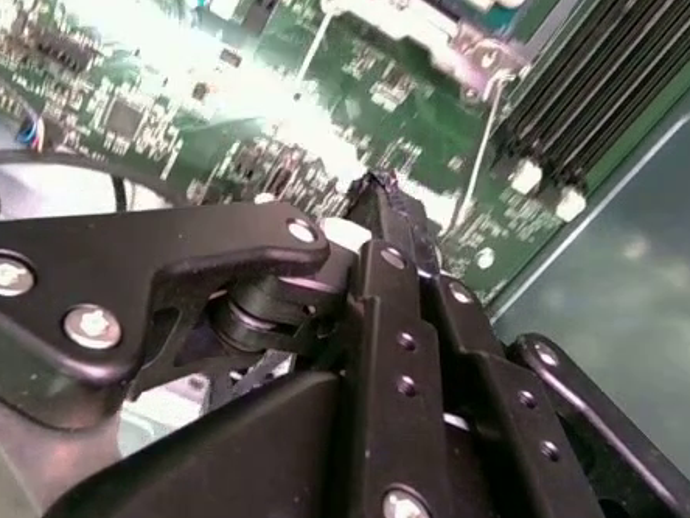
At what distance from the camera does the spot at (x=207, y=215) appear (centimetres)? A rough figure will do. Approximately 11 cm
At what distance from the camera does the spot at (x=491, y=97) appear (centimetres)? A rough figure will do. Approximately 22 cm
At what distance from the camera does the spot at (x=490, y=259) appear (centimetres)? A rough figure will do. Approximately 25 cm
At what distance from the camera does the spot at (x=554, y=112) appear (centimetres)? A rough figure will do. Approximately 22 cm
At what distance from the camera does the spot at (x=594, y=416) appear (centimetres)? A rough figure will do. Approximately 11 cm
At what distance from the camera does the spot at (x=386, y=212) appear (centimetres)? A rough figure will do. Approximately 15 cm
